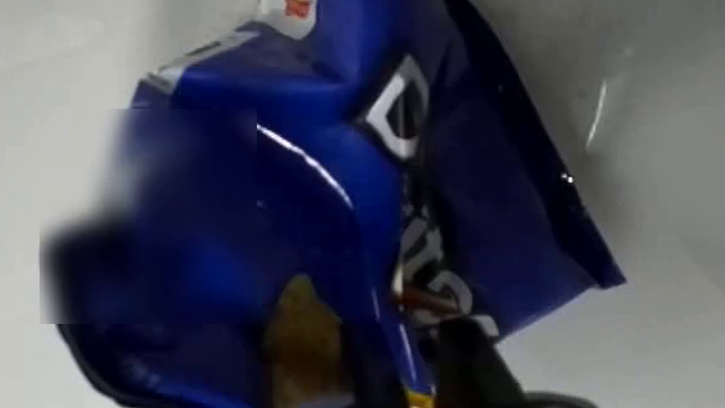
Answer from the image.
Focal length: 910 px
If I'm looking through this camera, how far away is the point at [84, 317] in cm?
15.5
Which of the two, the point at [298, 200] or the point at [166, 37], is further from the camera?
point at [166, 37]
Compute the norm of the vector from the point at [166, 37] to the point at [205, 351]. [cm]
10.4
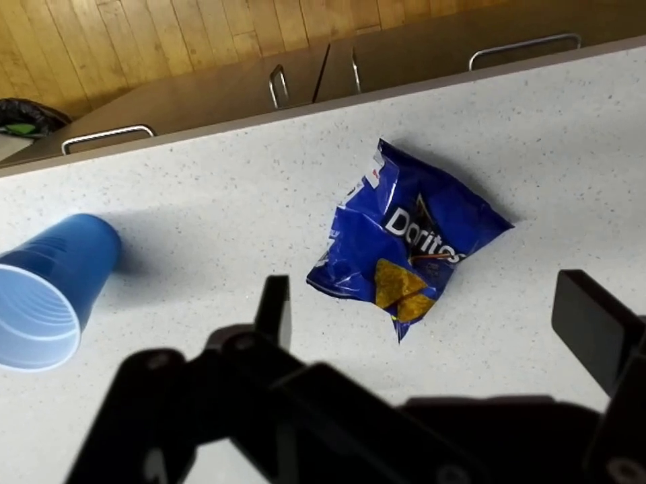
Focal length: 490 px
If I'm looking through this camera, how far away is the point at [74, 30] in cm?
121.1
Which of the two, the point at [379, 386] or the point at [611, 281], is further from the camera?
point at [379, 386]
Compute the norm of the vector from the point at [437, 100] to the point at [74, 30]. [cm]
116.0
